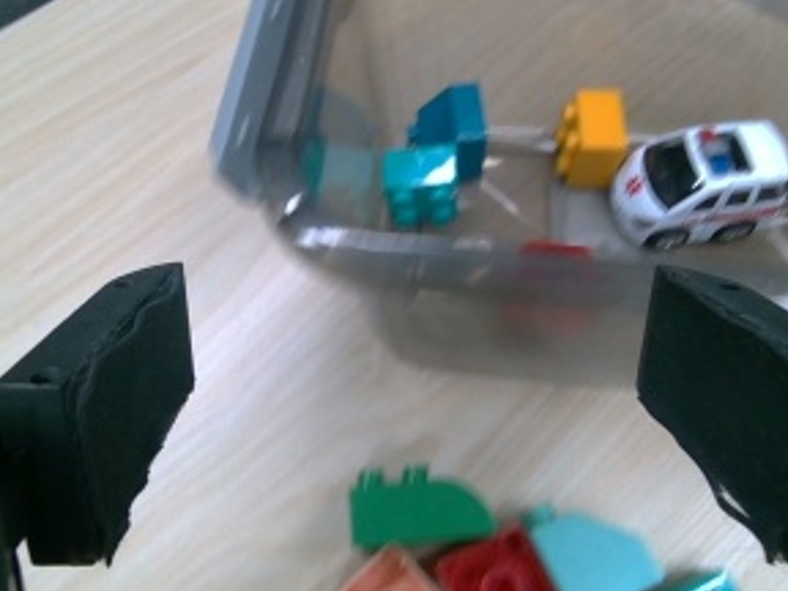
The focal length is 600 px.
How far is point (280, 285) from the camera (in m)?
0.274
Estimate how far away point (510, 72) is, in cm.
31.6
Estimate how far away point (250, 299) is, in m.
0.272
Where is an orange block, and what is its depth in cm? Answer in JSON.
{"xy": [589, 135], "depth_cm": 25.4}
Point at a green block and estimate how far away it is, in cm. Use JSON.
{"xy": [417, 510], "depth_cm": 19.8}
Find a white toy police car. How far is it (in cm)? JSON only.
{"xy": [701, 184], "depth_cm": 23.2}
